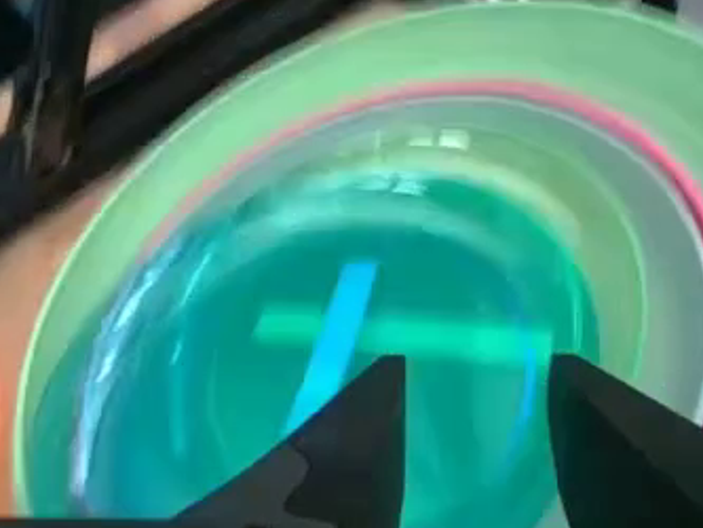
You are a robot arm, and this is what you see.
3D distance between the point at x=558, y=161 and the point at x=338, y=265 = 0.07 m
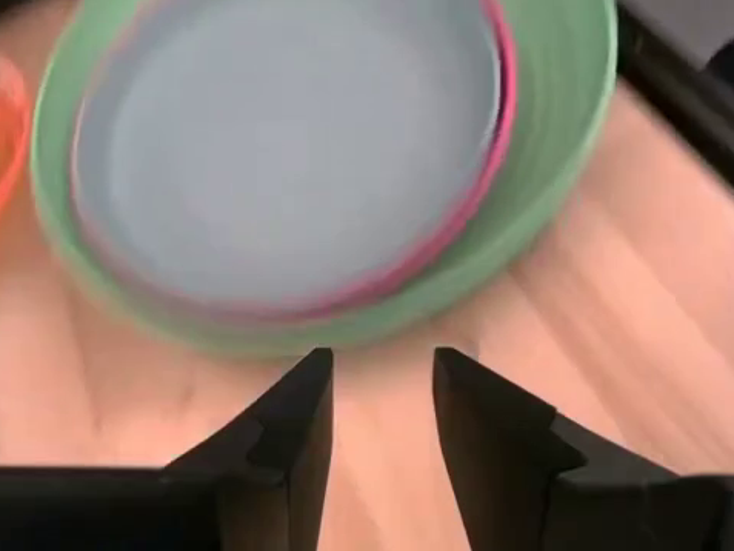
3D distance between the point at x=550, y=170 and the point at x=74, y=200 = 0.19 m
